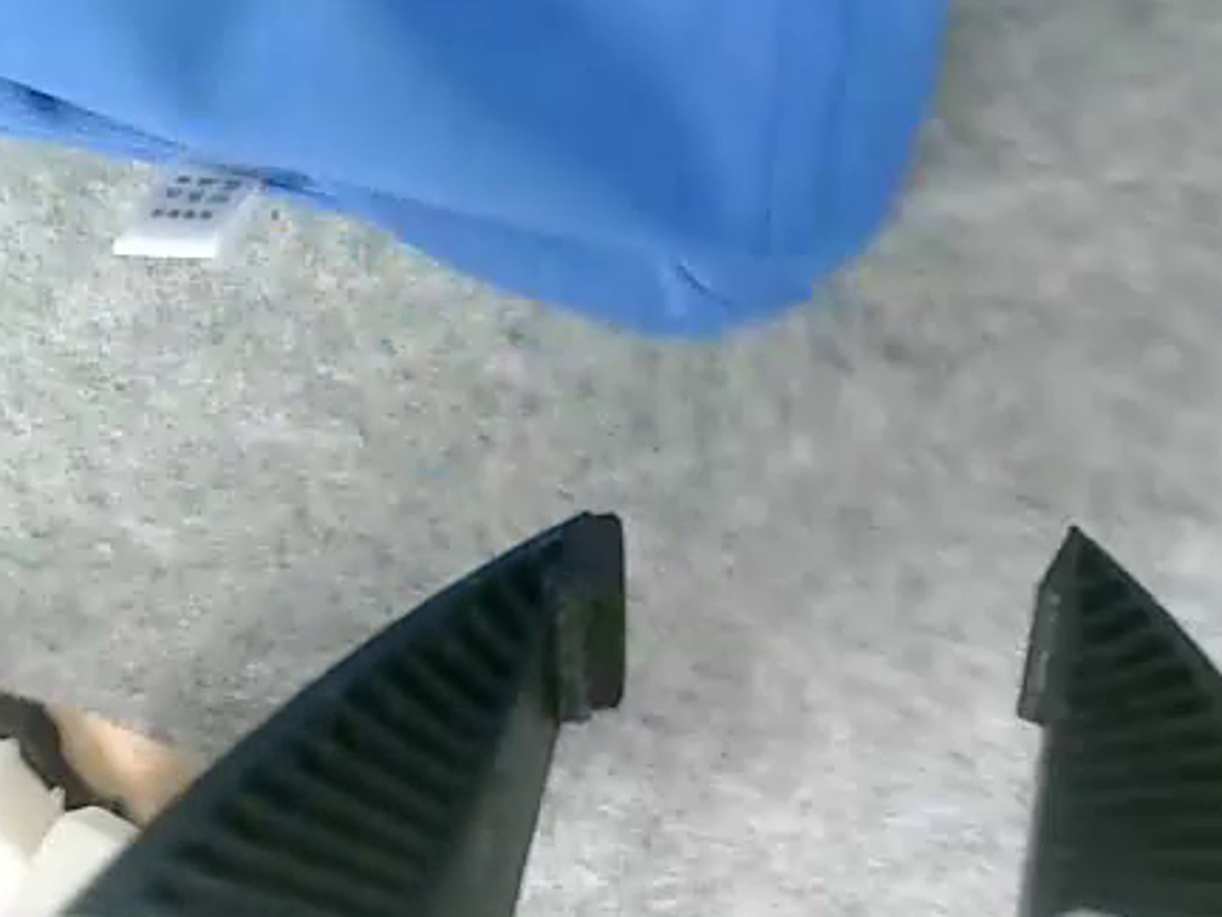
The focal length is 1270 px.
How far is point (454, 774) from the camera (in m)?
0.097
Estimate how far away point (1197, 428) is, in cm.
18.6
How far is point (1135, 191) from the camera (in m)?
0.168
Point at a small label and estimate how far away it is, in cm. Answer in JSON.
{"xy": [190, 205], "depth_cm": 18.3}
